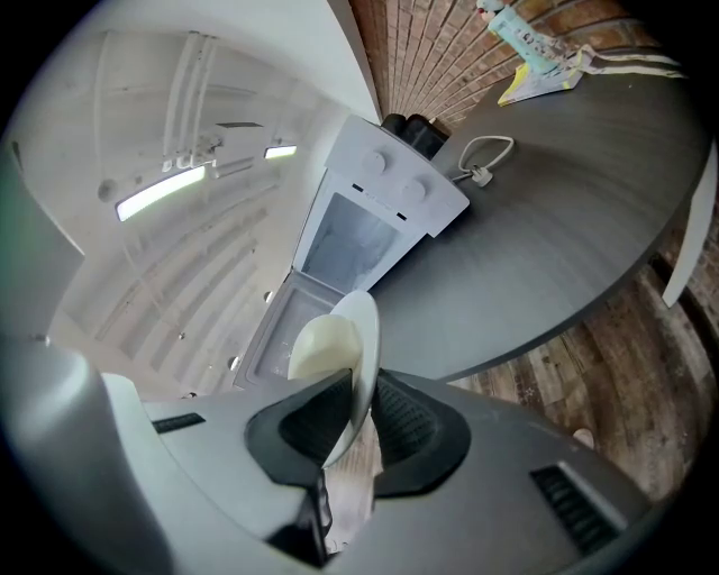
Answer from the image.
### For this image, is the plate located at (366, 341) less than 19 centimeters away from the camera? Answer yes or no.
Yes

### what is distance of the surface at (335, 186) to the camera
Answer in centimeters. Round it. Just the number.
30

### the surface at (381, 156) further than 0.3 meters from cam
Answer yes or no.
No

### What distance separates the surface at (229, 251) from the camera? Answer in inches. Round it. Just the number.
148

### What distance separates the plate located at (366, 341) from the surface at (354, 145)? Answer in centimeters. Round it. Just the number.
28

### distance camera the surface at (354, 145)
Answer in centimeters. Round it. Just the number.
22

